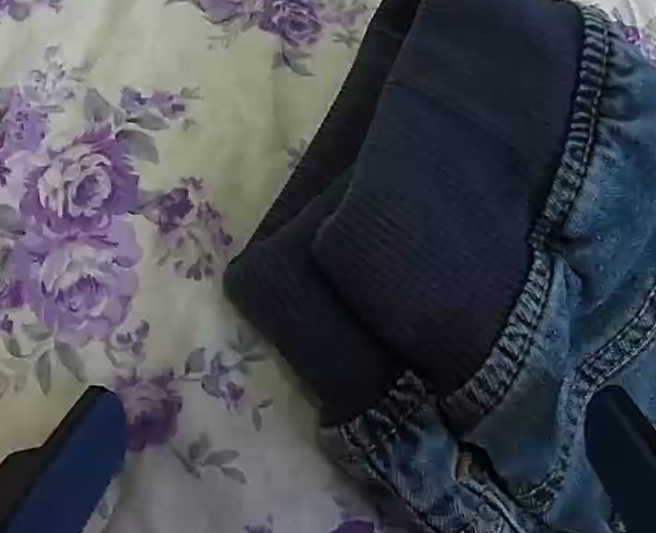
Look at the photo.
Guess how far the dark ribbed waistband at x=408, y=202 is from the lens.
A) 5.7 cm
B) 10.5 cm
B)
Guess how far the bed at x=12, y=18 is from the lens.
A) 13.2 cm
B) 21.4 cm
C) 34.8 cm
A)
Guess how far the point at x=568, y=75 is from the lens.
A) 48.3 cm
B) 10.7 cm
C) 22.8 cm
B)
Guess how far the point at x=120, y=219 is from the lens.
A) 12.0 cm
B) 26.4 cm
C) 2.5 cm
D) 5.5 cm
A)
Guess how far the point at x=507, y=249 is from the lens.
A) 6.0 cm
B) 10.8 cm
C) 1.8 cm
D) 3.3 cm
B)
